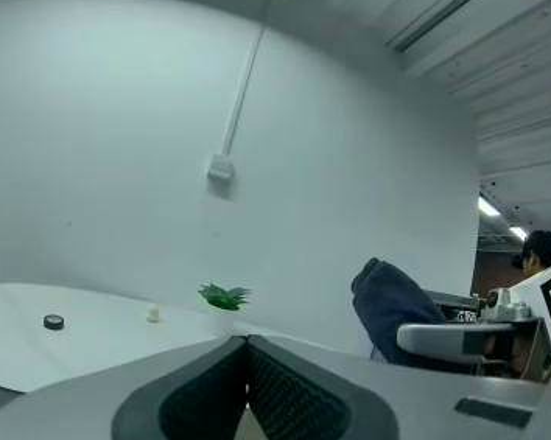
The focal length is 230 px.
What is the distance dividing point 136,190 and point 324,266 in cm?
92.4

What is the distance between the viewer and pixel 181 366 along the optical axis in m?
0.073

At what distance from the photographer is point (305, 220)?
112.3cm

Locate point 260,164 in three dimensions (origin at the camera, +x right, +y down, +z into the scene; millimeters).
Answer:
(-65, -257, 1060)

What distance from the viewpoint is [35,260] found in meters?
0.666

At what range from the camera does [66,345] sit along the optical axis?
14.07 inches

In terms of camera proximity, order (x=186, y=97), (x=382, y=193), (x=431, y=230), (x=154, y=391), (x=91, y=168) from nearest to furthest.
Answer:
(x=154, y=391)
(x=91, y=168)
(x=186, y=97)
(x=382, y=193)
(x=431, y=230)

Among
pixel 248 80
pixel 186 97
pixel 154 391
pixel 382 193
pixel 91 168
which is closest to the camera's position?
pixel 154 391

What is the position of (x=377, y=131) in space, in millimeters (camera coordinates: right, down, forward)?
(631, -541, 1365)

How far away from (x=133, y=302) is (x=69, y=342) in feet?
1.401

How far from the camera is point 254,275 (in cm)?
100.8

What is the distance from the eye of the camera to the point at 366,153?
1309 millimetres

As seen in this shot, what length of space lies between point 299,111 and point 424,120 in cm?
109.1

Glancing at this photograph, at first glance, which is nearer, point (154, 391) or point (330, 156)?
point (154, 391)

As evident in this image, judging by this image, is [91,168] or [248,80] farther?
[248,80]

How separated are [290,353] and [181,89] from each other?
1.167 metres

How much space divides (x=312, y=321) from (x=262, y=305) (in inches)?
10.90

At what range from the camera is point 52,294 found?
0.548 meters

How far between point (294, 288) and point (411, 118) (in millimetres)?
1433

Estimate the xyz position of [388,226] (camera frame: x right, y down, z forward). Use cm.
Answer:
(65.7, 3.4, 132.5)

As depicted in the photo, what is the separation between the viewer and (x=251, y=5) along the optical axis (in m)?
1.132

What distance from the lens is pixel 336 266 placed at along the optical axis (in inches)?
46.07
